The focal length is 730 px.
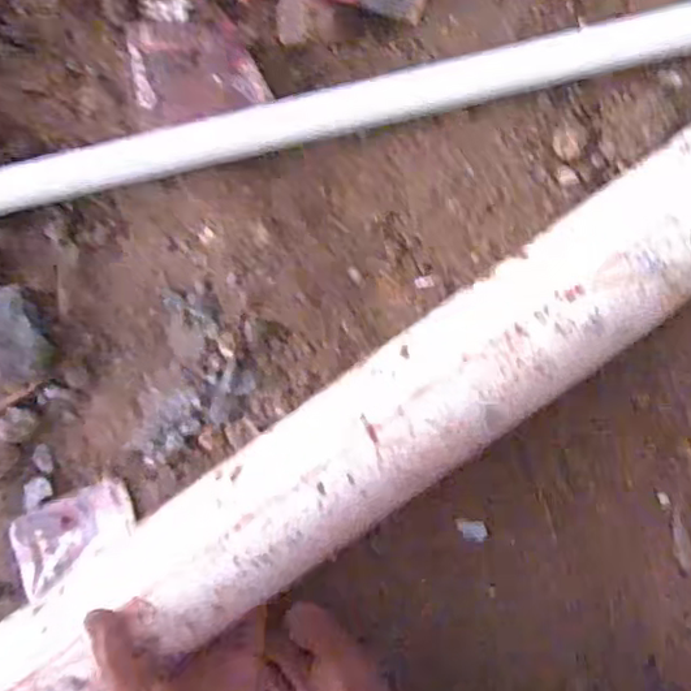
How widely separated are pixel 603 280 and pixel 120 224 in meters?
0.39

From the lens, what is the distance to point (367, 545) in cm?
59.8

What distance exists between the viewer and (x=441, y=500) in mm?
591

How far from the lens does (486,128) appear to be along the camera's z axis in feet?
1.77

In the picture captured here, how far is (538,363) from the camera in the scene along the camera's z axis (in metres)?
0.45

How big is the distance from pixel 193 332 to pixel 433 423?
9.12 inches

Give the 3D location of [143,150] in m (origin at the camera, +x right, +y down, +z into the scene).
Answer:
(-0.157, -0.158, 0.589)

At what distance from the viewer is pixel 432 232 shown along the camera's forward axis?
1.817 feet

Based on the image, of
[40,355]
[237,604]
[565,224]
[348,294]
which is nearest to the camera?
[565,224]

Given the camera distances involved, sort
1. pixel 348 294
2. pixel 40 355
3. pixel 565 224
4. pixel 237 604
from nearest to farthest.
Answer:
pixel 565 224, pixel 237 604, pixel 348 294, pixel 40 355

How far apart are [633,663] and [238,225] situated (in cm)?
43.0

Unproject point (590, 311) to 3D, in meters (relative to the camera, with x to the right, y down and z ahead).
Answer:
(0.150, -0.021, 0.433)

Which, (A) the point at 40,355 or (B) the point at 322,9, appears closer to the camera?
(B) the point at 322,9

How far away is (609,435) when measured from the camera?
55.1 cm

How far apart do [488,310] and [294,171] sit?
0.667 ft

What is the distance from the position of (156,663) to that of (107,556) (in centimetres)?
7.6

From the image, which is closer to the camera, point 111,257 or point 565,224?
point 565,224

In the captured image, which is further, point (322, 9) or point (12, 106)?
point (12, 106)

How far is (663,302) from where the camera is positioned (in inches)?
16.92

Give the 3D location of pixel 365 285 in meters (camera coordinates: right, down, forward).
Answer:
(0.017, -0.049, 0.570)

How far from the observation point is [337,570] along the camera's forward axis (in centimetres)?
59.4

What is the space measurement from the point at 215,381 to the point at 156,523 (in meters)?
0.11

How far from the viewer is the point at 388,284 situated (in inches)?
22.29
